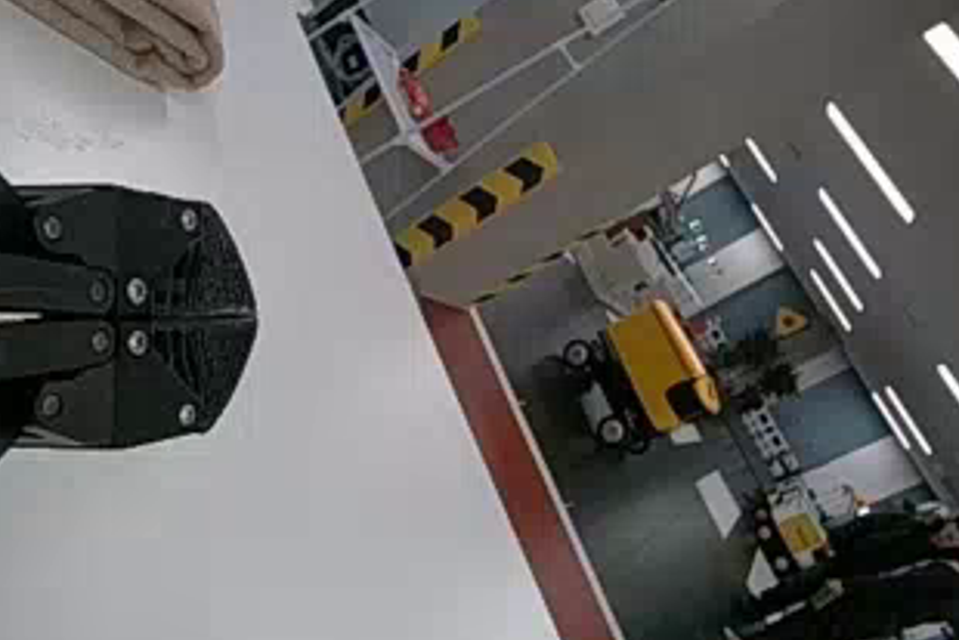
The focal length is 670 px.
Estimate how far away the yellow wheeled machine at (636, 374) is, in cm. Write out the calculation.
True span ~ 72.5 cm
Edge pixels: (612, 325), (666, 433)
Span in the image = sqrt((666 - 612)**2 + (433 - 325)**2) = 121 px
Depth = focal length * true span / span in the image = 670 * 72.5 / 121 = 401.4 cm
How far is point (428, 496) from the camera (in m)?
0.448
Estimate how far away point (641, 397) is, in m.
4.029
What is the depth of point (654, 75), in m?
2.146
